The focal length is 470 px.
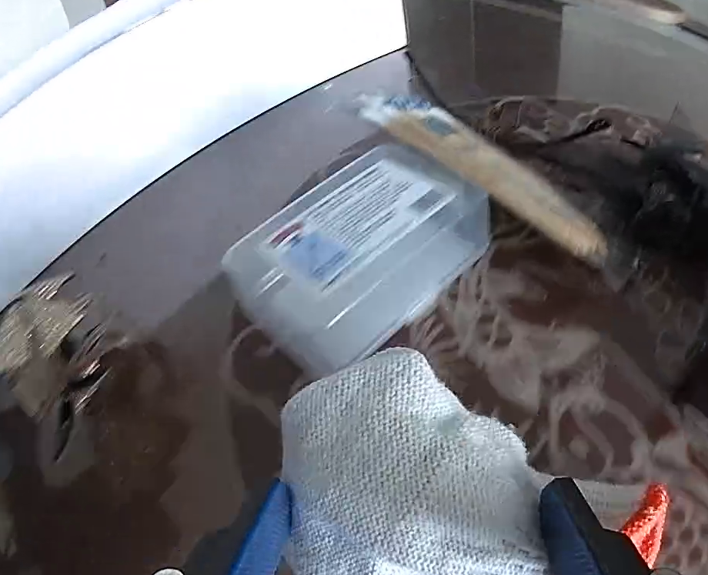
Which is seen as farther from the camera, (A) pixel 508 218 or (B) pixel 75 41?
(B) pixel 75 41

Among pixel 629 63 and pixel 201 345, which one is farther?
pixel 629 63

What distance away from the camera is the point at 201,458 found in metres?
0.159

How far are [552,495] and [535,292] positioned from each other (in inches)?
3.92

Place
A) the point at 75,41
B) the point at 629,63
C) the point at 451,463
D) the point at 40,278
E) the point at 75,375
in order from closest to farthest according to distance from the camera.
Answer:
the point at 451,463 → the point at 75,375 → the point at 40,278 → the point at 629,63 → the point at 75,41

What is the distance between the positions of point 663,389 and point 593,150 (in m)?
0.152

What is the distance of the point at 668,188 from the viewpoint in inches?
6.57

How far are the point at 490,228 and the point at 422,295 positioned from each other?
5.3 cm

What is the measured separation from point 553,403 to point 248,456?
0.107 m

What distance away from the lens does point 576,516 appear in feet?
0.272

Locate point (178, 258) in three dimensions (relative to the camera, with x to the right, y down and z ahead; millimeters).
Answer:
(-91, -17, 236)

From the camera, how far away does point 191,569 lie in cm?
7.5

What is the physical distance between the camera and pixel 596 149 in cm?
23.6

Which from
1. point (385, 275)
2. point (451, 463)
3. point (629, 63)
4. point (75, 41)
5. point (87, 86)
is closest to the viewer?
point (451, 463)

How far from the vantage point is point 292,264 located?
0.169 metres

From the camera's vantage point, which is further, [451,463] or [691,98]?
[691,98]

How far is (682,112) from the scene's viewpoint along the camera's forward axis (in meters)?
0.258

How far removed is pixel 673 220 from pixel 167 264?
0.780 ft

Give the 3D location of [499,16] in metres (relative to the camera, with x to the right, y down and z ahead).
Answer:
(0.136, -0.285, 0.416)

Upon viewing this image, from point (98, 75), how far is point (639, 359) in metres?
0.308

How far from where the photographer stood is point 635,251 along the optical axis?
0.183 m

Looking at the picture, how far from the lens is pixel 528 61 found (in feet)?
1.070

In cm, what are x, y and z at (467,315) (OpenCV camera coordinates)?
(4.3, 1.0, 17.7)
